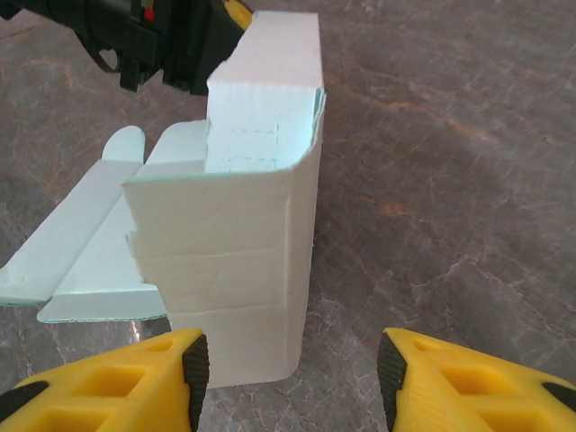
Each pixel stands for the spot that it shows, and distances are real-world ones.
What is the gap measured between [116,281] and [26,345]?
134 mm

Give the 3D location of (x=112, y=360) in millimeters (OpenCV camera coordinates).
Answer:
(-37, 30, 72)

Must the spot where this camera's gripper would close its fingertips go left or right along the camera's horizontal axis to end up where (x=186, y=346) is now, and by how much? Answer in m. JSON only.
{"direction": "left", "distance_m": 0.024}

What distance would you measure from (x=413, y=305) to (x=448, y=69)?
23.7 cm

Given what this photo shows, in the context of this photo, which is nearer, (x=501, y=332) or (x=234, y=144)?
(x=234, y=144)

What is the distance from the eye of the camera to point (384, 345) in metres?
0.089

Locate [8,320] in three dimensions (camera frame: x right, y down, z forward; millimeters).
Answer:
(-225, 86, 277)

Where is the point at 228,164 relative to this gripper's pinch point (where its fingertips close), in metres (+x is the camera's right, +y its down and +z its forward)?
(-0.022, -0.052, 0.029)

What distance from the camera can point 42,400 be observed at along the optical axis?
5.8 centimetres

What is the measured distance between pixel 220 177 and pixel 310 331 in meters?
0.177

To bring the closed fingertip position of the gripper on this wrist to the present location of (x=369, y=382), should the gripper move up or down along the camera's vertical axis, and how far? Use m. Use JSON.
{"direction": "down", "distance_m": 0.068}

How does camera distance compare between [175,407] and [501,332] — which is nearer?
[175,407]

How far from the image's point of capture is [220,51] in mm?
222

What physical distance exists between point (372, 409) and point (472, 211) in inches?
6.04

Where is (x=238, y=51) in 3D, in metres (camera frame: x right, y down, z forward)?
(-0.023, -0.069, 0.150)

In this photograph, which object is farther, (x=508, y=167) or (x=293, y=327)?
(x=508, y=167)

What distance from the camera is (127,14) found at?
0.212m

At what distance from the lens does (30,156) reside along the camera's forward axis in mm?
378

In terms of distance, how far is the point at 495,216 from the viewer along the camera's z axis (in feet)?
0.828

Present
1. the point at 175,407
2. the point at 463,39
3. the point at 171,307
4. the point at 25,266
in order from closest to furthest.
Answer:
the point at 175,407
the point at 171,307
the point at 25,266
the point at 463,39

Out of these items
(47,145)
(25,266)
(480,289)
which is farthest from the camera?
(47,145)

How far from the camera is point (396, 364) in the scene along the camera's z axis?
8.0 cm

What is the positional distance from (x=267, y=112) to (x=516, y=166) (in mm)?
237

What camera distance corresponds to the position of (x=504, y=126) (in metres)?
0.292

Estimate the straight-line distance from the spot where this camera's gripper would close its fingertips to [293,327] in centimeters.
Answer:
3.4

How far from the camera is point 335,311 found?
237 millimetres

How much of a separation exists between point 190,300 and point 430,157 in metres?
0.242
